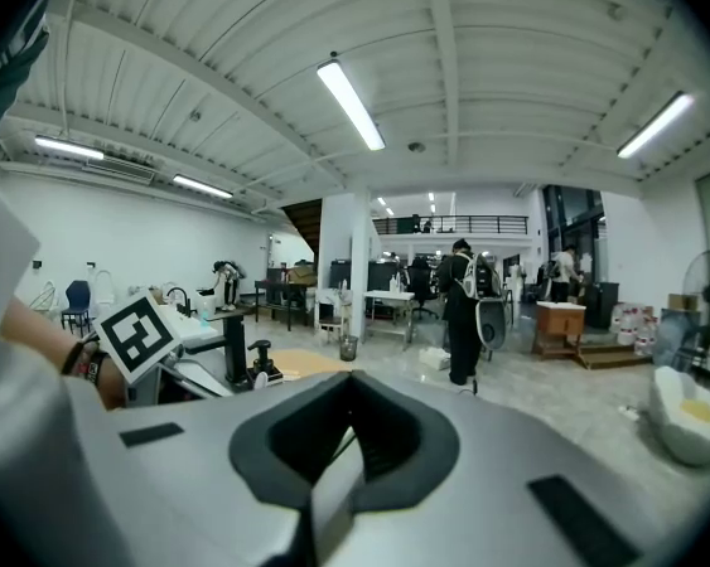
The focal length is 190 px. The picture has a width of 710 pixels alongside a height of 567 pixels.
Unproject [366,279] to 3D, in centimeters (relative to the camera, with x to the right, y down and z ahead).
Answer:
(19.7, -7.4, 327.4)

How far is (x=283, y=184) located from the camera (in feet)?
11.416

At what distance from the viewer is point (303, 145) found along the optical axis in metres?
2.146

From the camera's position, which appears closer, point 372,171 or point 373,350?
point 373,350

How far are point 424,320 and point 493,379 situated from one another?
1.668 m

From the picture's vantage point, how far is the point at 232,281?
4.194m

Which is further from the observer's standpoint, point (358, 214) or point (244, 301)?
point (244, 301)

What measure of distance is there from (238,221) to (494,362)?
20.135ft

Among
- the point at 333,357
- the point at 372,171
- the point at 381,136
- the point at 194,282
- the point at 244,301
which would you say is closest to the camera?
the point at 381,136

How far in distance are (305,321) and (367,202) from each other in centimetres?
252.6

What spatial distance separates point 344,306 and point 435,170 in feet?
8.200

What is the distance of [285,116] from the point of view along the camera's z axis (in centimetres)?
168.3

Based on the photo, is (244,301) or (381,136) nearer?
(381,136)

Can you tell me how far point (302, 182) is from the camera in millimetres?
3390

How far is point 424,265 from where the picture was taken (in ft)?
12.227

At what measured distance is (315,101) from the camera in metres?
1.487

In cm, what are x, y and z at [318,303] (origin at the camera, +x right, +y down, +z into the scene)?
(-58.5, 31.6, 300.9)

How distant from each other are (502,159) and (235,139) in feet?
12.638

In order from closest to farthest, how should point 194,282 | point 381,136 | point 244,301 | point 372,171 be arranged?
point 381,136 → point 372,171 → point 194,282 → point 244,301

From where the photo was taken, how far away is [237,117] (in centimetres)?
156.8

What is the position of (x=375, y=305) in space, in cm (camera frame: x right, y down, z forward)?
(35.4, 39.0, 331.4)

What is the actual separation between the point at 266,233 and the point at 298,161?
304.7 centimetres

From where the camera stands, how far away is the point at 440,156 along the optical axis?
2345 millimetres
